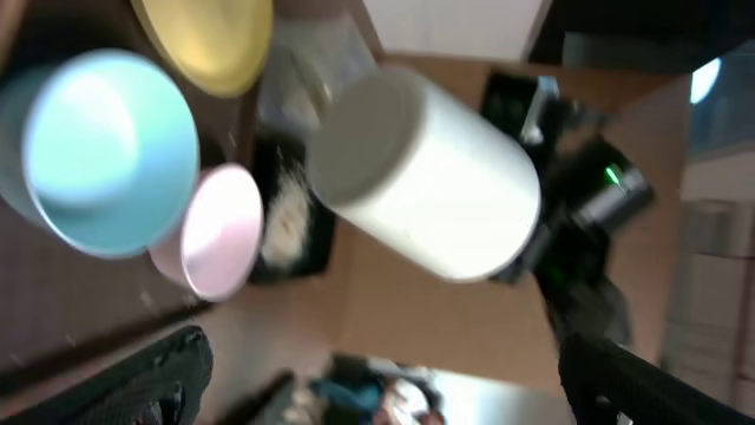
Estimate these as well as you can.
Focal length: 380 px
Operator: How far must the fingertips go to be at the small cup located at [205, 255]? In cm, please. Roughly is fine.
Robot: 34cm.
